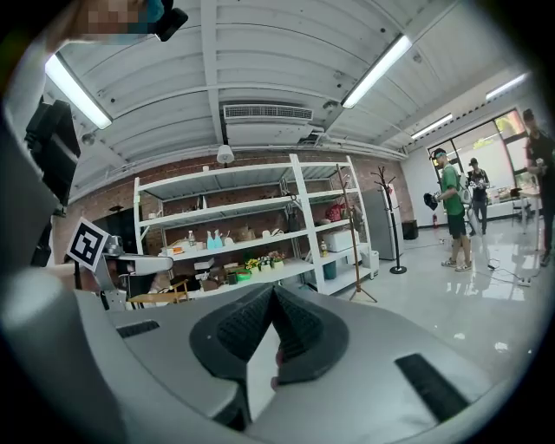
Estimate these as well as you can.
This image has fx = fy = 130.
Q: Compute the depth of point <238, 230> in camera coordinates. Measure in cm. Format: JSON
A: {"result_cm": 175.1}
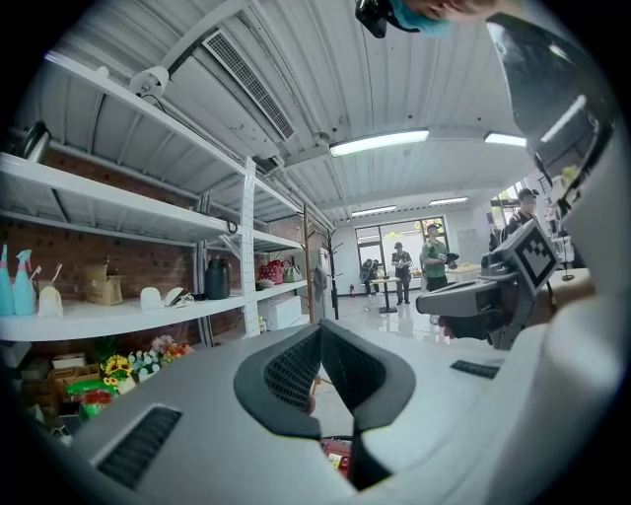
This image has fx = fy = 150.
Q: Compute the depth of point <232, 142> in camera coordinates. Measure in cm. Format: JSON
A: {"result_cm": 124.1}
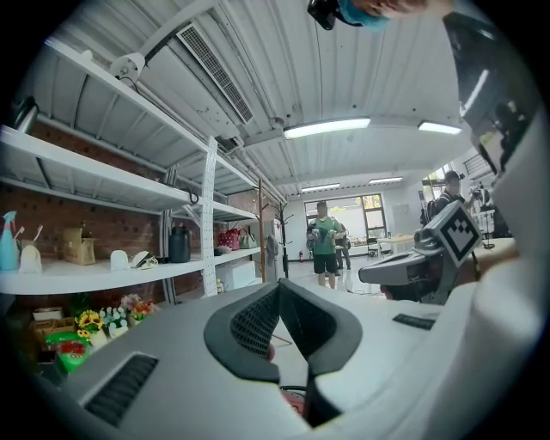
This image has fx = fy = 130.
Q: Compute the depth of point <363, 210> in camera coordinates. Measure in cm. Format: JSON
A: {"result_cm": 502.7}
